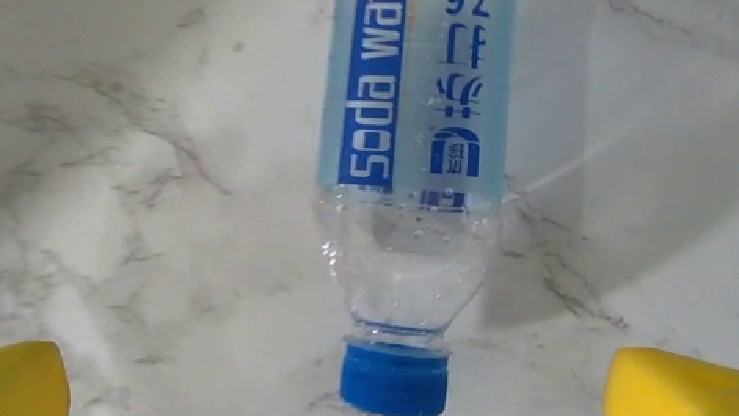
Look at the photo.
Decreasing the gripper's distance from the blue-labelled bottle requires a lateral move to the right.
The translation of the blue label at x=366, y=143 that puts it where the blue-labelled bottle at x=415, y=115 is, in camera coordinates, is 1.4 cm to the right, 0.8 cm up and 0.3 cm back.
